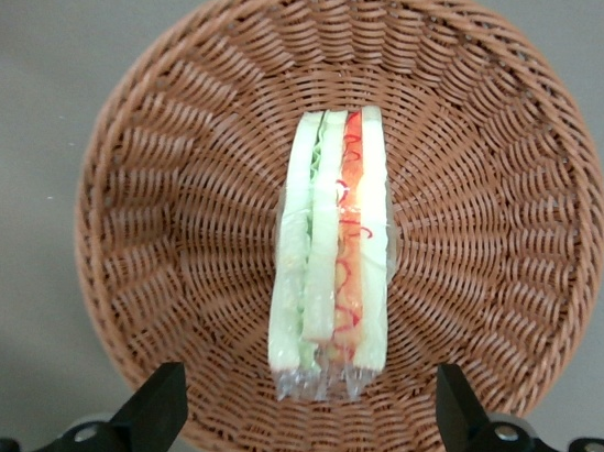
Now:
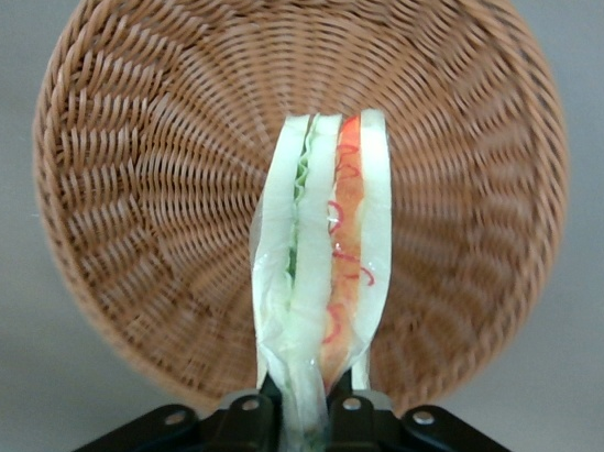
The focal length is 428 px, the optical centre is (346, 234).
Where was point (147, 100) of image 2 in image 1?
[212, 115]
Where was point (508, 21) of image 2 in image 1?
[581, 141]
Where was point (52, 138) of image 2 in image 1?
[117, 131]
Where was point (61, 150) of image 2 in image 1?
[120, 145]
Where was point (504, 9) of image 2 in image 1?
[580, 130]
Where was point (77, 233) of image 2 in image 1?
[108, 232]
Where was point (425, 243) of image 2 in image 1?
[445, 314]
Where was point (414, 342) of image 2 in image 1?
[416, 409]
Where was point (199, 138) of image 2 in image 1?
[255, 164]
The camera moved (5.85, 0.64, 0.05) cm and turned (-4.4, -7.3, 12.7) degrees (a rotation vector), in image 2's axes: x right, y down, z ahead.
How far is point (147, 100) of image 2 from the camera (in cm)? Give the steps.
Same point in image 1: (212, 115)
Lens distortion: small
Corrected for the turn = (212, 115) rotated by (4.4, 7.3, -12.7) degrees = (241, 110)
Disparity in x = 241 - 147 = 94 px
Pixels from centre = 241 - 346 = -105 px
Depth = (focal length · move right - pixels from centre · move ahead) / disparity = (428 · 5.85 - (-105) · 0.05) / 94 = (2503.8 - (-5.25)) / 94 = 2509.05 / 94 = 26.7 cm
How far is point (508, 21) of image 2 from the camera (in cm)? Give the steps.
Same point in image 1: (581, 141)
Lens distortion: small
Corrected for the turn = (581, 141) rotated by (4.4, 7.3, -12.7) degrees = (631, 35)
Disparity in x = 631 - 508 = 123 px
Pixels from centre = 631 - 346 = 285 px
Depth = (focal length · move right - pixels from centre · move ahead) / disparity = (428 · 5.85 - 285 · 0.05) / 123 = (2503.8 - 14.25) / 123 = 2489.55 / 123 = 20.2 cm
